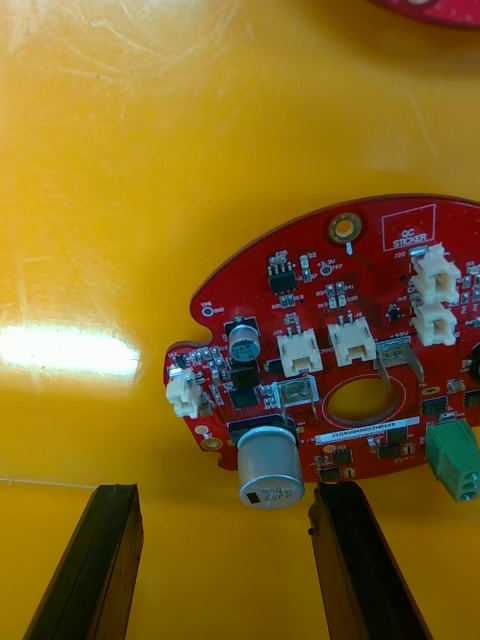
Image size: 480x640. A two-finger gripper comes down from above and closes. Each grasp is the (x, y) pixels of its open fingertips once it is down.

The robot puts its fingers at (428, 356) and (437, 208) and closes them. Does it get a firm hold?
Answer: Yes

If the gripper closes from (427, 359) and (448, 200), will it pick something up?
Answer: Yes

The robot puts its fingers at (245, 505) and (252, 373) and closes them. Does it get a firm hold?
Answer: Yes

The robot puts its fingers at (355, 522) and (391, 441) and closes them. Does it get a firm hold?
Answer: No

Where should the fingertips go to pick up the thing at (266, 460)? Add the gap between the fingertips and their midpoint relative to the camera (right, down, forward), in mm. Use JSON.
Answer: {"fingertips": [[195, 457], [339, 441]], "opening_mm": 38, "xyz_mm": [10, 37, 104]}

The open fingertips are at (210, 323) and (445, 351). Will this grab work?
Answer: No

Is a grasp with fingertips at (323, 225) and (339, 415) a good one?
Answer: Yes

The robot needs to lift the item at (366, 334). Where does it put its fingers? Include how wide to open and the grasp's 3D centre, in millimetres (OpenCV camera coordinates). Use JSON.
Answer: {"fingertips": [[314, 287], [331, 384]], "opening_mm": 29, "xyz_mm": [20, 7, 85]}

